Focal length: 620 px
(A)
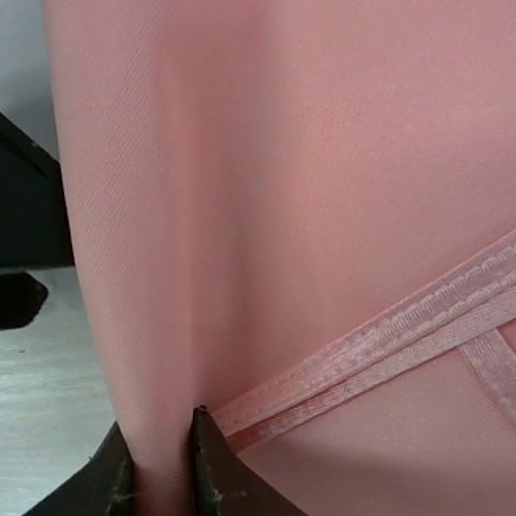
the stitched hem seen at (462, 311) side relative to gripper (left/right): Right.
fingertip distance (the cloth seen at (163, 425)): 2.1 cm.
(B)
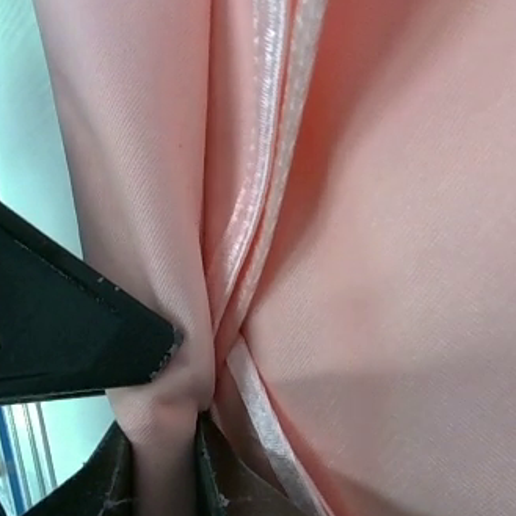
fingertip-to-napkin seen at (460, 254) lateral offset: Right by 4.2 cm.
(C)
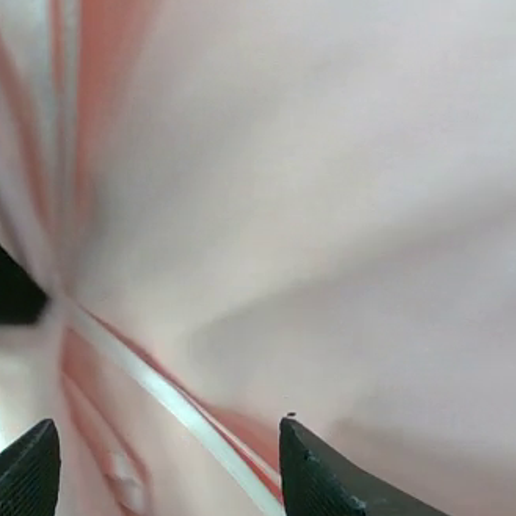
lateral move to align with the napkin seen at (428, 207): Right by 6.0 cm.
